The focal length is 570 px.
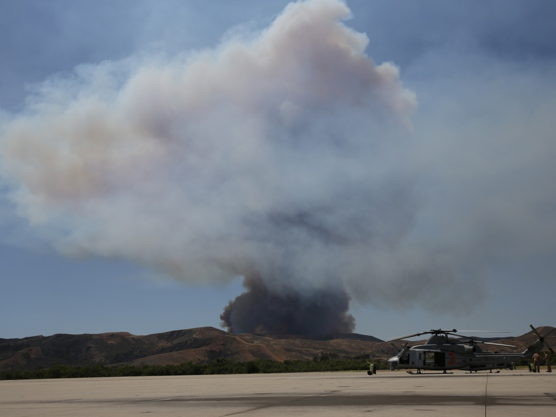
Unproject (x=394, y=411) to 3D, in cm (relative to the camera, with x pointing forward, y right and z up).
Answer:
(1433, 292, -508)

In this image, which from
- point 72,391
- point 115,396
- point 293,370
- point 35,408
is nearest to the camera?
point 35,408

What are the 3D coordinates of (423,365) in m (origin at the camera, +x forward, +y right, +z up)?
(39.92, 10.15, -10.97)

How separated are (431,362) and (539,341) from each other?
8440mm

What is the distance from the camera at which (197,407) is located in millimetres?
17398

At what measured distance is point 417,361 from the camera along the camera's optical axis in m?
39.9

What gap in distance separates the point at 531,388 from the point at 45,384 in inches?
1313

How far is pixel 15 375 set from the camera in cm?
6853

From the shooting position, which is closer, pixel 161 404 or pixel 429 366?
pixel 161 404

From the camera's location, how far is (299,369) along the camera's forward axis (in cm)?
5997

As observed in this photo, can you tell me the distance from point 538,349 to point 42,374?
54303mm

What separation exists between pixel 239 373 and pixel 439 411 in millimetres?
47993

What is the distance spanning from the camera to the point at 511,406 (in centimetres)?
1497

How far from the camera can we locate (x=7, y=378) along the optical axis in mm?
66722

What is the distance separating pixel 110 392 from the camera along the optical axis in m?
27.7

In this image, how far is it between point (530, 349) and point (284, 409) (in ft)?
107

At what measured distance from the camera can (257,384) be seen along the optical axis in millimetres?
31630

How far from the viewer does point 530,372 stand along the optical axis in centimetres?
4043

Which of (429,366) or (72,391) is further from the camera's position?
(429,366)

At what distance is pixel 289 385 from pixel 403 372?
21711 millimetres

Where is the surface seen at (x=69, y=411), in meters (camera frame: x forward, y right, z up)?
(16.87, -6.12, -5.95)

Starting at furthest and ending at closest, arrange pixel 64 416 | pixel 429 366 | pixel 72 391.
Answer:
pixel 429 366 → pixel 72 391 → pixel 64 416

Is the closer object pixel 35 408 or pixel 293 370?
pixel 35 408
